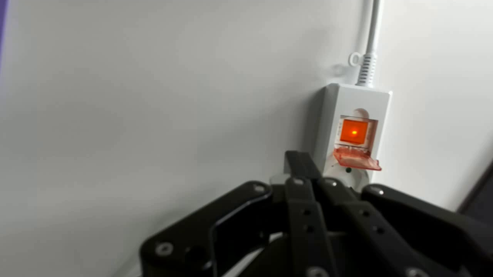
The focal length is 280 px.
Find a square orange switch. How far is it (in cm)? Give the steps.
Pixel: (355, 128)
Endpoints: (341, 129), (366, 134)
Apparent size = sqrt((366 - 341)**2 + (134 - 129)**2) = 25 px
Physical size ~ 2.2 cm
Depth = focal length * physical size / apparent size = 280 * 2.2 / 25 = 24.6 cm
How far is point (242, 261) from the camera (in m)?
0.12
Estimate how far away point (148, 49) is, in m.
0.28
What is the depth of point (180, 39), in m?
0.28
